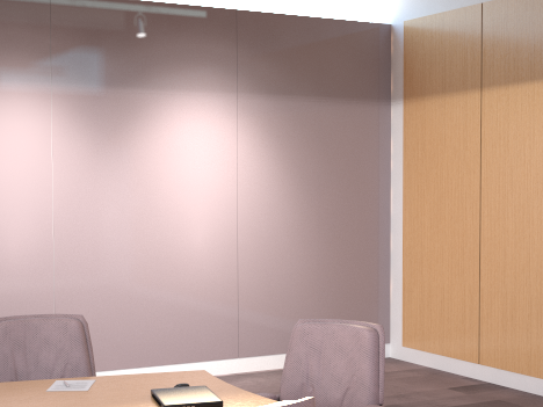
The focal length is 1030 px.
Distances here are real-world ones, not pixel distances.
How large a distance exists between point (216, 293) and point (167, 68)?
1878 millimetres

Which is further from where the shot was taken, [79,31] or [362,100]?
[362,100]

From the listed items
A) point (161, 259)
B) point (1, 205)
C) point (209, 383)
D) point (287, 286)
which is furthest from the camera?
point (287, 286)

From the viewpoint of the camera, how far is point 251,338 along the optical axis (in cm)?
872

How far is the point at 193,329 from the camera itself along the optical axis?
847 centimetres

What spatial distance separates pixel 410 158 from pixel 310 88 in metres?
1.08

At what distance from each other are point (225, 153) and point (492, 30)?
2.38m

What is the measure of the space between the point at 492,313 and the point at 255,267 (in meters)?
2.02

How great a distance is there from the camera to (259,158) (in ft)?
28.6

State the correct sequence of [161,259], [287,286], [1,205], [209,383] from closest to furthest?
[209,383], [1,205], [161,259], [287,286]

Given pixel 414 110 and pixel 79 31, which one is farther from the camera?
pixel 414 110

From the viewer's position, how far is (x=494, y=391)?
7.81 m

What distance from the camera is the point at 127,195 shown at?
322 inches

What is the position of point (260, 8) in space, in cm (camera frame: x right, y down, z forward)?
(-9, -170, 908)

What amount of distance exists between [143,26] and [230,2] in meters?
1.03

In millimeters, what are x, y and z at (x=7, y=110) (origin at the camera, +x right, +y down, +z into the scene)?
(-1945, -682, 7738)

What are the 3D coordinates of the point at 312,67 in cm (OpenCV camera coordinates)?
(36, -117, 896)

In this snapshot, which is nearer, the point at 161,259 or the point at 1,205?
the point at 1,205

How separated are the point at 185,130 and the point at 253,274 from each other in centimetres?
135

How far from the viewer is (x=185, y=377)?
4.51 meters

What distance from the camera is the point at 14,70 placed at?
7.77m

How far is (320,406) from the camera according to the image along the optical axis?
473 centimetres

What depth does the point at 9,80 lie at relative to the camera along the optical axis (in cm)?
774
